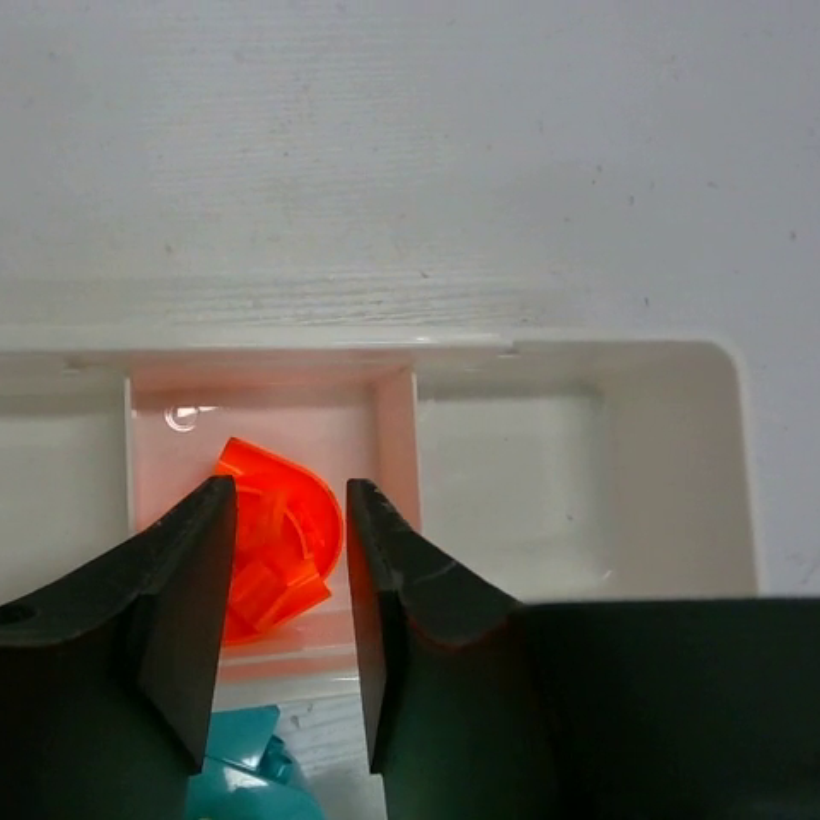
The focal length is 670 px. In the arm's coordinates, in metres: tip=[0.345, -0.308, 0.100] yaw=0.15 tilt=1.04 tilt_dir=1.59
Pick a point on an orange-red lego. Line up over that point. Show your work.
Orange-red lego: at (287, 556)
Where the gripper would land: (265, 497)
Offset right in the picture ≈ 0.007 m
Offset up in the picture ≈ -0.017 m
Picture right, in the arm's axes = (cos(yaw), sin(yaw)) = (cos(0.15), sin(0.15)) = (0.989, 0.149)
Picture up, in the arm's axes = (-sin(yaw), cos(yaw)) = (-0.149, 0.989)
Move = offset right × picture right + offset up × picture up = 0.007 × (0.989, 0.149) + (-0.017) × (-0.149, 0.989) = (0.009, -0.016) m
New position = tip + move = (0.345, -0.308) + (0.009, -0.016) = (0.354, -0.324) m
Distance to move = √(0.009² + (-0.016)²) = 0.018 m
Lined up before moving (within 0.02 m)? 0.018 < 0.02, so yes
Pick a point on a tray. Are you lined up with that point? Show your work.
Tray: at (595, 356)
Where the gripper would land: (265, 497)
Offset right in the picture ≈ 0.107 m
Offset up in the picture ≈ 0.046 m
Picture right, in the arm's axes = (cos(yaw), sin(yaw)) = (cos(0.15), sin(0.15)) = (0.989, 0.149)
Picture up, in the arm's axes = (-sin(yaw), cos(yaw)) = (-0.149, 0.989)
Move = offset right × picture right + offset up × picture up = 0.107 × (0.989, 0.149) + 0.046 × (-0.149, 0.989) = (0.099, 0.061) m
New position = tip + move = (0.345, -0.308) + (0.099, 0.061) = (0.444, -0.247) m
Distance to move = √(0.099² + 0.061²) = 0.116 m
Lined up (within 0.02 m)? 0.116 ≥ 0.02, so no
